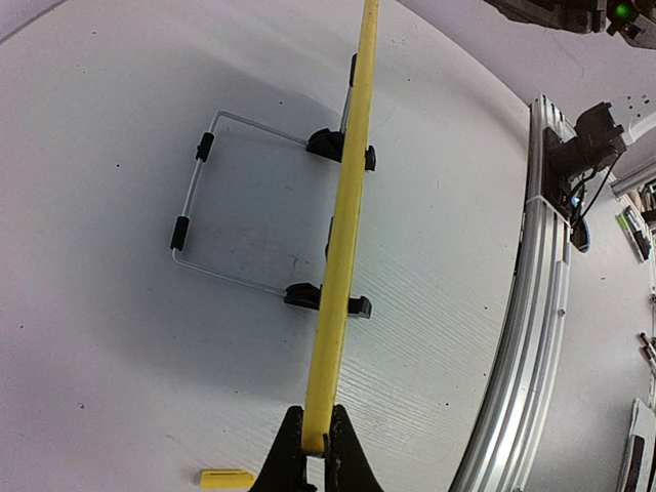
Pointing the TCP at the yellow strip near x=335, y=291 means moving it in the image up.
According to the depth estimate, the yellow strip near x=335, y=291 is 3 in from the camera.
